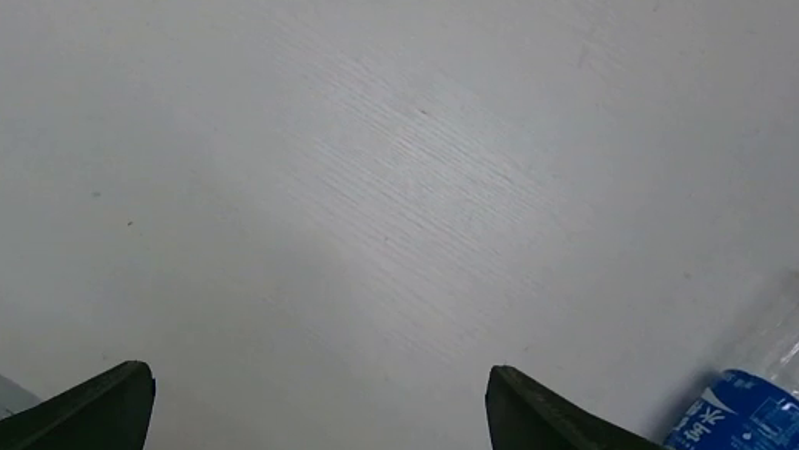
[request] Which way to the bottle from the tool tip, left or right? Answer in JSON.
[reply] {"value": "right"}
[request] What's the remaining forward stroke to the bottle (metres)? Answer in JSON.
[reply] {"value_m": 0.093}
